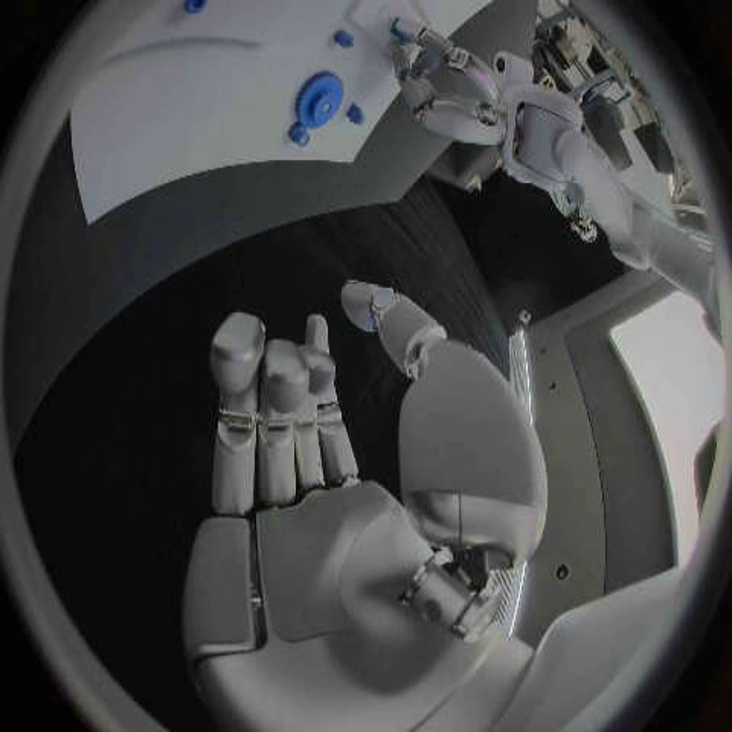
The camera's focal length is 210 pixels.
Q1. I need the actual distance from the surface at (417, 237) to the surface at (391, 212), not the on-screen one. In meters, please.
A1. 0.29m

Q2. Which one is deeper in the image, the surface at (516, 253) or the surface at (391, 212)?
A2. The surface at (516, 253)

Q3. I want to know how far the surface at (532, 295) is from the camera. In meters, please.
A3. 2.21m

